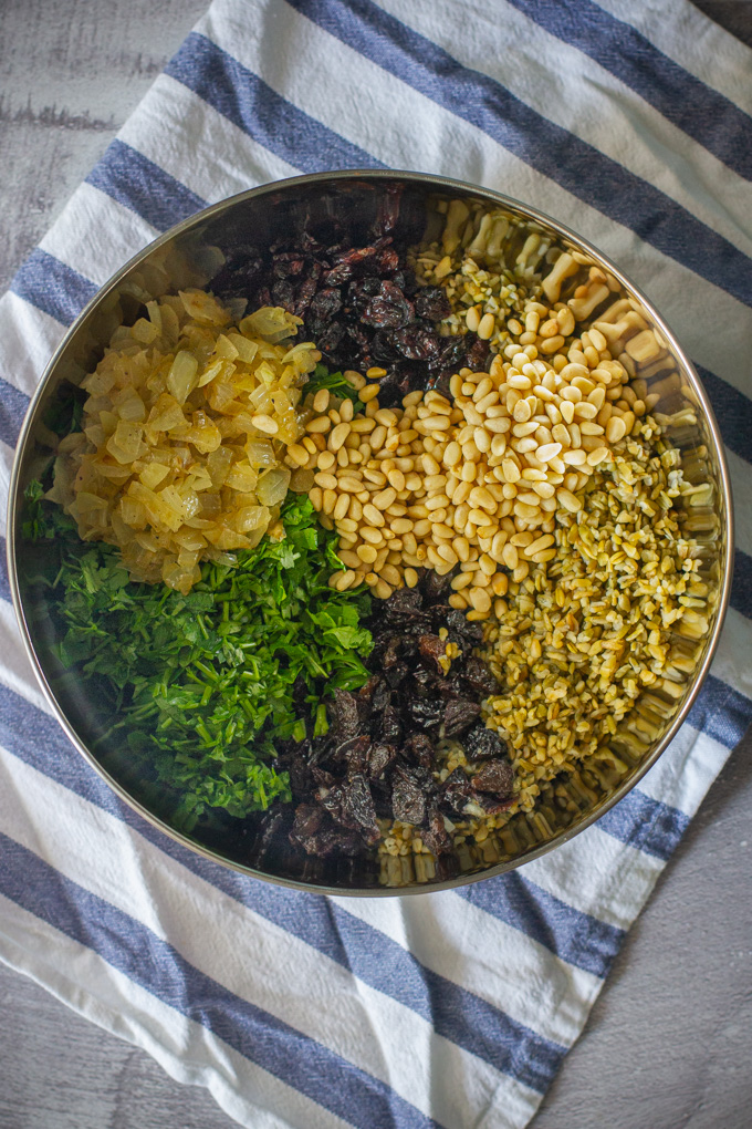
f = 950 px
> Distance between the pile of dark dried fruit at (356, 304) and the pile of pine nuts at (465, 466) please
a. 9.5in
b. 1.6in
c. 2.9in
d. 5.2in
c
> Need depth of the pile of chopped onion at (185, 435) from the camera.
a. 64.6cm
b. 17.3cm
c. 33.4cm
c
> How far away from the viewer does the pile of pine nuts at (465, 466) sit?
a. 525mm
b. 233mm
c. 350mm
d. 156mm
c
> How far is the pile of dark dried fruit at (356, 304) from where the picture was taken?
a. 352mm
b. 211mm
a
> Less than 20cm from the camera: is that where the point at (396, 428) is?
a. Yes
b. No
b
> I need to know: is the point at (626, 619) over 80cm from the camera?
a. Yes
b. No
b
